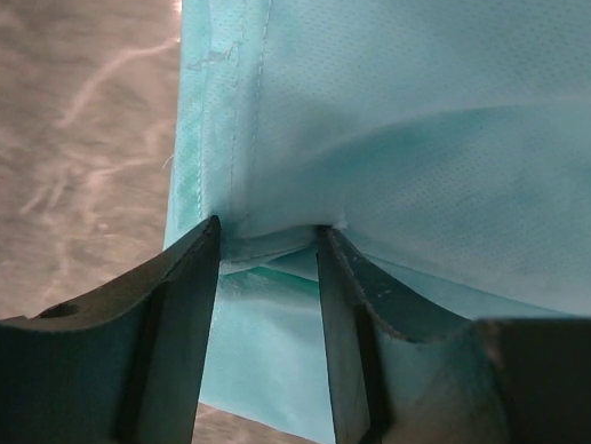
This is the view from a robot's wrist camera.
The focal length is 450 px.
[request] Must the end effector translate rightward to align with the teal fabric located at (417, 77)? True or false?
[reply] true
